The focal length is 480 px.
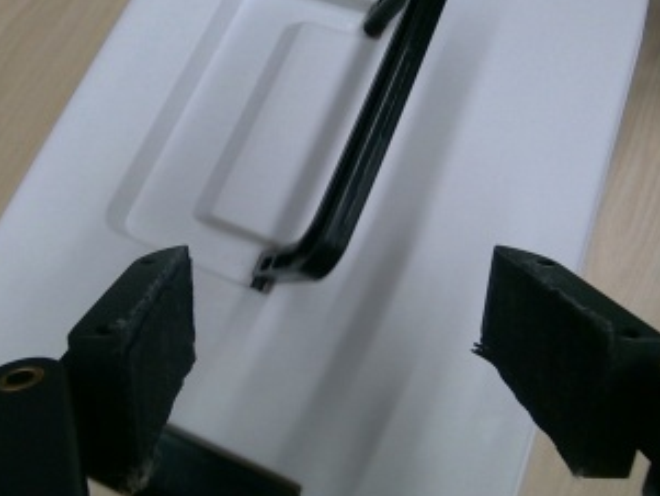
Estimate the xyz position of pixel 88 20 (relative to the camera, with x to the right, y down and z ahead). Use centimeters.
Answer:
(-17.9, -16.8, 33.8)

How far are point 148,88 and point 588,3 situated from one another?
159mm

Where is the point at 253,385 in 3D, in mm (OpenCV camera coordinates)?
(-22, 39, 134)

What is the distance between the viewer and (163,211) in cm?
15.3

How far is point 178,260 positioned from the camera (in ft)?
0.294

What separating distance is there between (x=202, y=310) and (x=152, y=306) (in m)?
0.066

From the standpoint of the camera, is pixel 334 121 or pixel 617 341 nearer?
pixel 617 341

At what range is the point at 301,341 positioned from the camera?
0.138 m

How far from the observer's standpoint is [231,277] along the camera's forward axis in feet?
0.475

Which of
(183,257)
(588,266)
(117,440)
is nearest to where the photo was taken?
(117,440)

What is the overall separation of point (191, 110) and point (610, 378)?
0.146 metres

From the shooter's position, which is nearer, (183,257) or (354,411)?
(183,257)

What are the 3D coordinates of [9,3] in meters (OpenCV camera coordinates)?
(-0.244, -0.187, 0.344)

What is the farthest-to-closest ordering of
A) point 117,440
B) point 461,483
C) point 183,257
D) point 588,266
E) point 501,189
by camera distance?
1. point 588,266
2. point 501,189
3. point 461,483
4. point 183,257
5. point 117,440

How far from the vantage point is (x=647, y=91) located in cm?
32.3

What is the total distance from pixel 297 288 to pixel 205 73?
0.088 metres

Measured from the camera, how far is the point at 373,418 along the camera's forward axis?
5.21 inches

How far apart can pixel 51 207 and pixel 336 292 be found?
0.099 m

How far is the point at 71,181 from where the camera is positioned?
0.508 ft

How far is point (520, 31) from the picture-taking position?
16.9 centimetres

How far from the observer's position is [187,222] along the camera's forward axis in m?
0.152

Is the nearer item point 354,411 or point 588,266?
point 354,411
